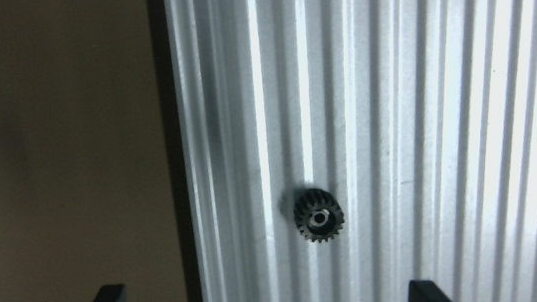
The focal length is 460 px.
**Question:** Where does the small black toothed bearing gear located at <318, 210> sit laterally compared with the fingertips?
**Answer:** Right by 0.028 meters

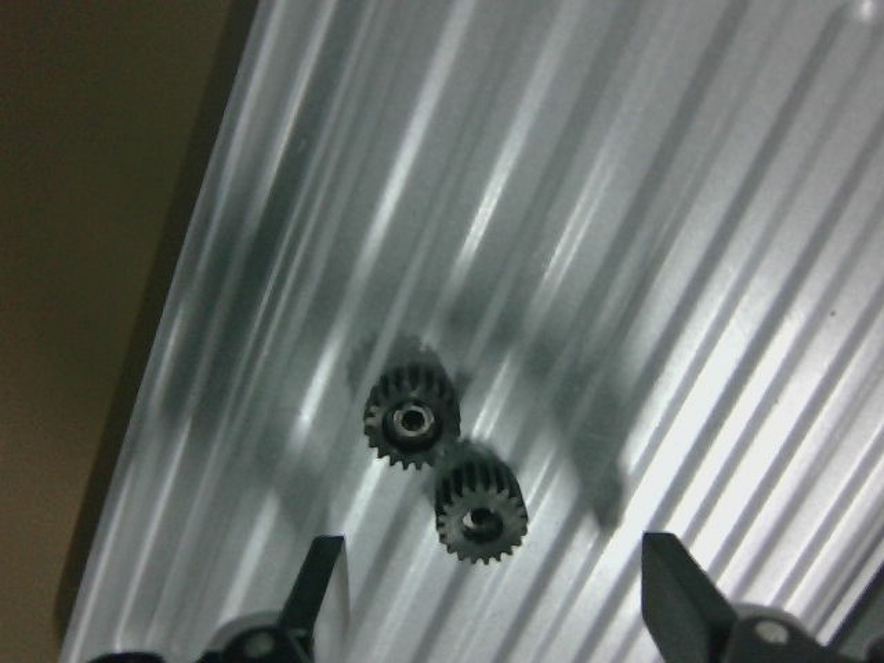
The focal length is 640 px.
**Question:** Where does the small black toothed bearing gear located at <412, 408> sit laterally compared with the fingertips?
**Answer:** Left by 0.019 meters

